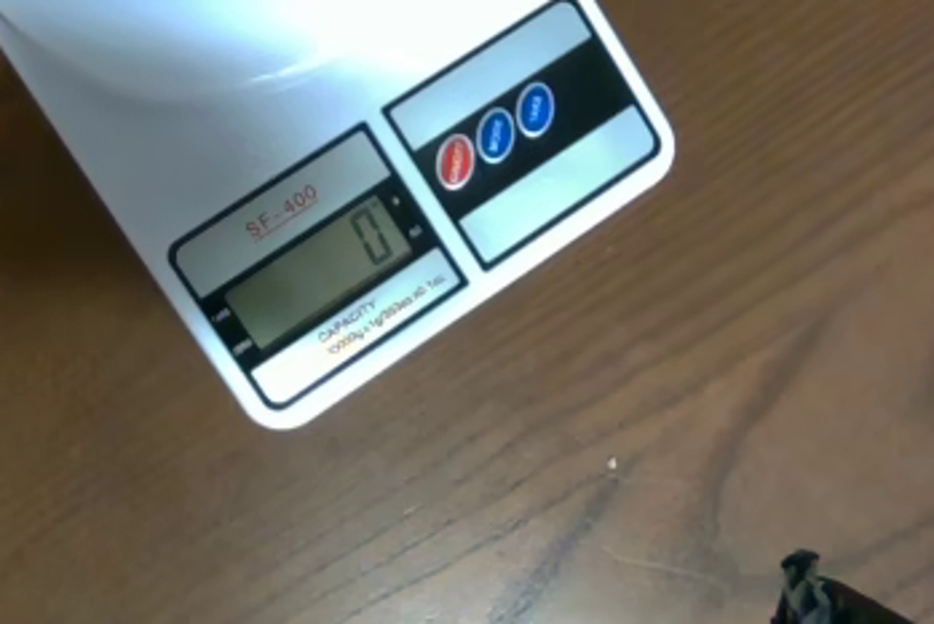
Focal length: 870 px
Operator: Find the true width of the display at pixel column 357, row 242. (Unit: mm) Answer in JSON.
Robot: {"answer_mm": 19}
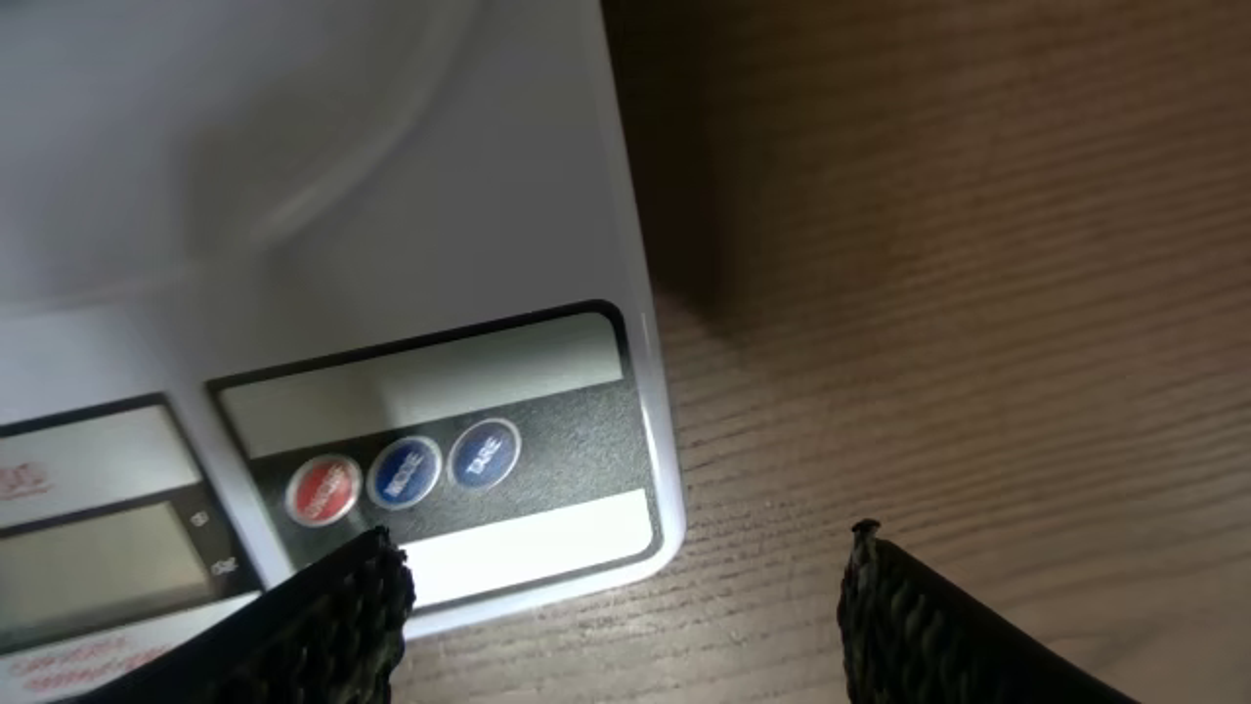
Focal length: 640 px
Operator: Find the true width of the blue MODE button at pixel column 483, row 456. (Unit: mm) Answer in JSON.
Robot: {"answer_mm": 15}
